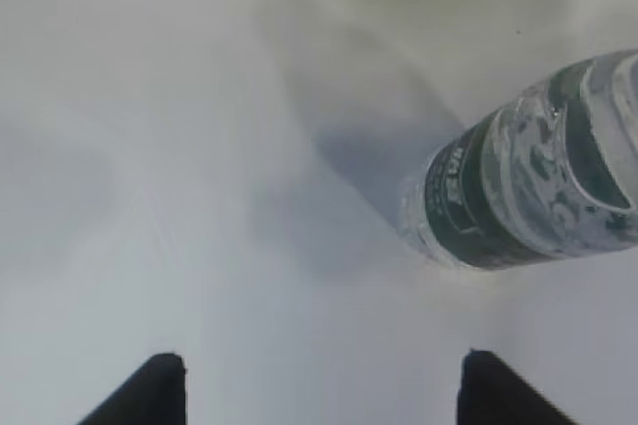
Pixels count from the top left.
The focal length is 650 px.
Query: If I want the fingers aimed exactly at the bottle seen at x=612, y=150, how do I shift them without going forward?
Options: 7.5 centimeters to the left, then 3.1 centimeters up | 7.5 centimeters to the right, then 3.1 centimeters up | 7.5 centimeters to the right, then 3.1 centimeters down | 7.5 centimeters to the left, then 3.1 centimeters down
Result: 7.5 centimeters to the right, then 3.1 centimeters up
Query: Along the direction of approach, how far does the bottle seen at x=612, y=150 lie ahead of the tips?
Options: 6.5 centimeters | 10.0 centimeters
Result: 6.5 centimeters
